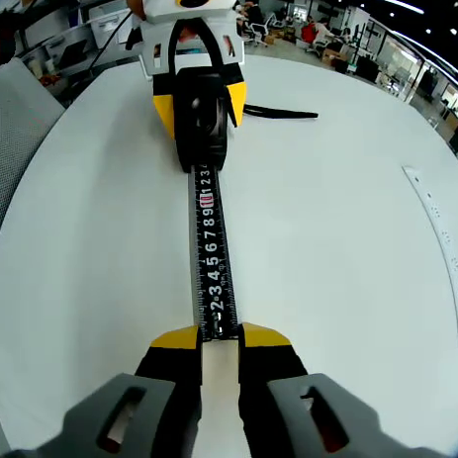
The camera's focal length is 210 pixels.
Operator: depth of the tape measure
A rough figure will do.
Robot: 13 cm
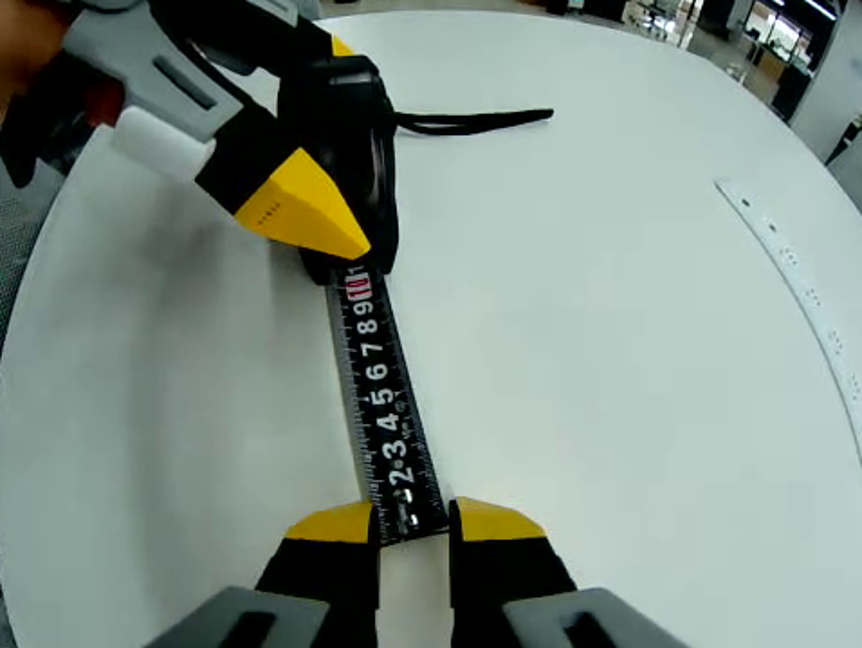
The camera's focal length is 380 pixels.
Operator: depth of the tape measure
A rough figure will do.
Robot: 12 cm
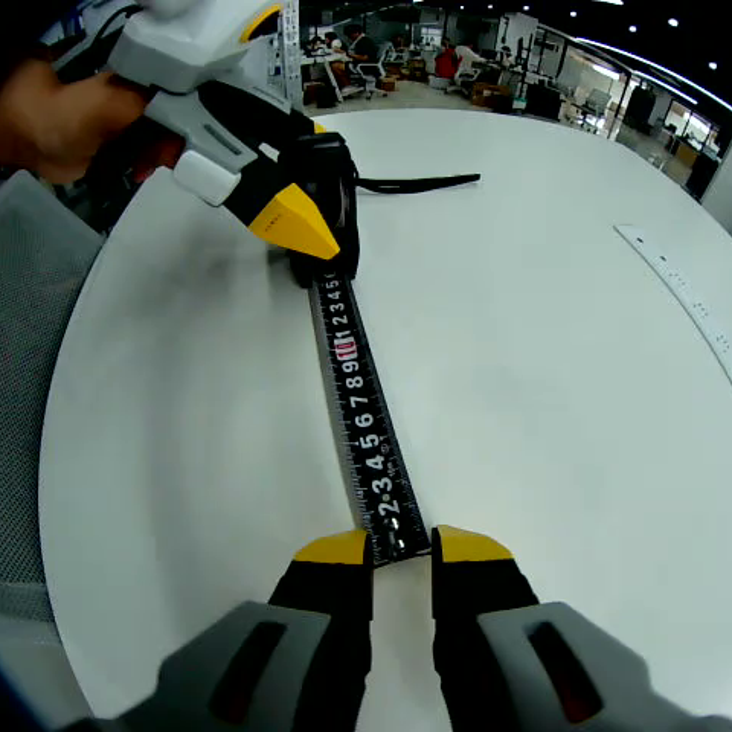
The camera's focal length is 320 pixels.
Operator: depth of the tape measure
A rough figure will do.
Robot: 12 cm
